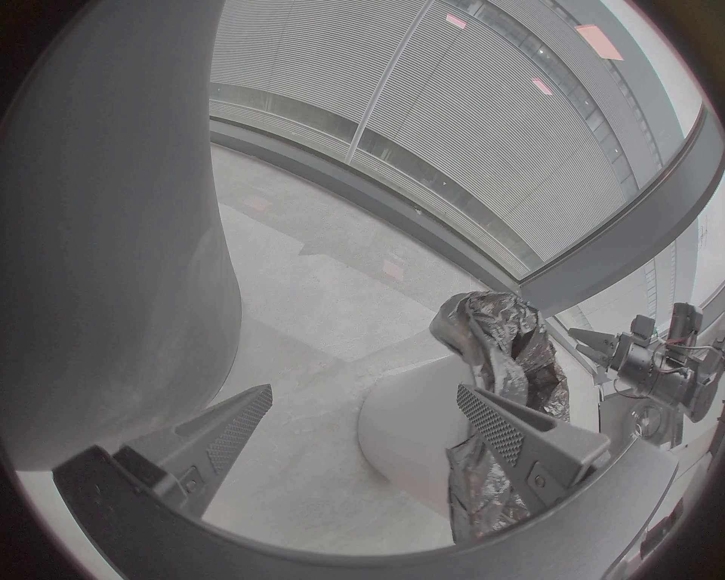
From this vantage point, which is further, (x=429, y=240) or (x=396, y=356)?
(x=429, y=240)

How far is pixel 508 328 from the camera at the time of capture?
140mm

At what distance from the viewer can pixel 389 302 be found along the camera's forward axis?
40.8cm

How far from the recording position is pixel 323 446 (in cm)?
25.5

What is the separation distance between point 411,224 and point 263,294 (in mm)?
407

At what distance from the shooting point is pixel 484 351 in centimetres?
11.3

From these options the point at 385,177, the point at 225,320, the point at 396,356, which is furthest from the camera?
the point at 385,177

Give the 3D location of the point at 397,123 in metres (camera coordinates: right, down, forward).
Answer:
(0.082, -0.411, 0.384)

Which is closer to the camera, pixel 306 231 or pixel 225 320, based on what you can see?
pixel 225 320

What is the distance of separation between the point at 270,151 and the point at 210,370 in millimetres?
543

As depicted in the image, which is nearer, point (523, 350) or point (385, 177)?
point (523, 350)

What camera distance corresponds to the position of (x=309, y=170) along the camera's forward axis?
455 millimetres

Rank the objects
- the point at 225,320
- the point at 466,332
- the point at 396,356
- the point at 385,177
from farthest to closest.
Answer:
the point at 385,177
the point at 396,356
the point at 225,320
the point at 466,332

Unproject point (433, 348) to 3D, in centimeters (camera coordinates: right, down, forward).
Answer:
(15.3, 12.4, 40.8)

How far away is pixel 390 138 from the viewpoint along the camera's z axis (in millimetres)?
418

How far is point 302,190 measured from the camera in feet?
1.474

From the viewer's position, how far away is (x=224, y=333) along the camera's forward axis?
176 mm

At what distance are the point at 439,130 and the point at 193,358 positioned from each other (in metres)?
0.595

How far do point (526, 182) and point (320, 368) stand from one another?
0.658 metres

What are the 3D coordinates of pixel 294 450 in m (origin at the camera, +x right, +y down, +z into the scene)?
(-0.103, 0.238, 0.236)

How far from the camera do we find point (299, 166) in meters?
0.451

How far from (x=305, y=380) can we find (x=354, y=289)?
0.191 meters

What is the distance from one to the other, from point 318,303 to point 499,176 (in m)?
0.546
